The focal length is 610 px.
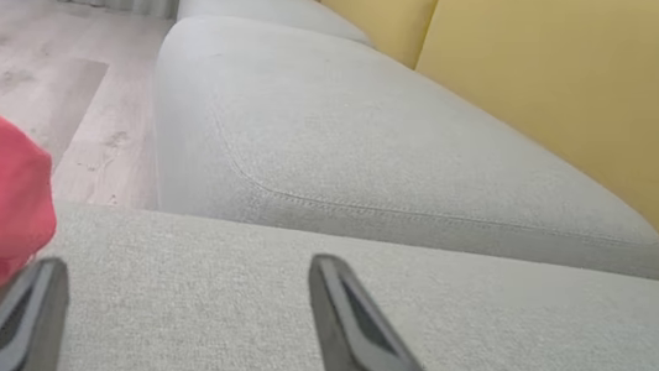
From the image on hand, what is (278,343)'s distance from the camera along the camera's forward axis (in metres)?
0.297

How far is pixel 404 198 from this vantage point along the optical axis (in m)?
0.679

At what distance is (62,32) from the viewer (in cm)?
252.8

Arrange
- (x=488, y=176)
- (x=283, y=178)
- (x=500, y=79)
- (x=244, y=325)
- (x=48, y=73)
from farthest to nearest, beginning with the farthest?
(x=48, y=73) → (x=500, y=79) → (x=488, y=176) → (x=283, y=178) → (x=244, y=325)

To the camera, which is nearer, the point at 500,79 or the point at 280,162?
the point at 280,162

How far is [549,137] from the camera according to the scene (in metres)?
1.134

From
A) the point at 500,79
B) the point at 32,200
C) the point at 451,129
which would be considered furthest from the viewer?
the point at 500,79

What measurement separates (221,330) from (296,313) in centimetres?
4.8

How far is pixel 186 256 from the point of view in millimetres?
356

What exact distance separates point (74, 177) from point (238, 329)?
1084 mm

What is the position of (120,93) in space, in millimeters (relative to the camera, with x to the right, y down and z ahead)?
(-674, -306, 1908)

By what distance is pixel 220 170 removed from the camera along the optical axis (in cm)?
67.7

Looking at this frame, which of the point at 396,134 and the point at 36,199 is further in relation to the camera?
the point at 396,134

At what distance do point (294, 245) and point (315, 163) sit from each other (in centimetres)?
26.3

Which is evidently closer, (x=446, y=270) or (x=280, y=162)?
(x=446, y=270)

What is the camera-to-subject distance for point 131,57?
2400 millimetres

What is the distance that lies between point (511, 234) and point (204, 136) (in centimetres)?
37.1

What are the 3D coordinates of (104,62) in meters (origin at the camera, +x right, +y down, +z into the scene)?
(-0.847, -0.476, 2.221)

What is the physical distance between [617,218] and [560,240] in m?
0.116

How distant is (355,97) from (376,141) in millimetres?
183

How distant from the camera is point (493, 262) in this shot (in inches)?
19.25

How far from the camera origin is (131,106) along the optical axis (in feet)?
5.967

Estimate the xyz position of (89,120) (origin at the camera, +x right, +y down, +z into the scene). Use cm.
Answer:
(-65.8, -18.5, 160.2)
